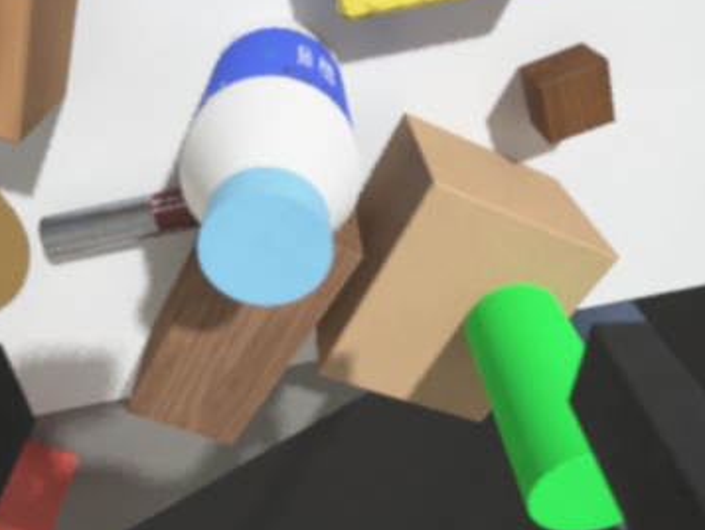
* **the cube at <567, 91> depth (from camera) (millimetres):** 215
* **the battery at <115, 222> z distance from camera (millimetres):** 238
* **the bottle at <271, 163> distance from lens (millimetres):** 138
* **the cylinder at <536, 408> camera range (millimetres):** 171
* **est. distance the cube at <567, 91> to the block at <228, 347> (millimetres):** 157
* **distance camera to the block at <228, 347> (millimetres):** 231
* **the box at <445, 260> camera depth (millimetres):** 205
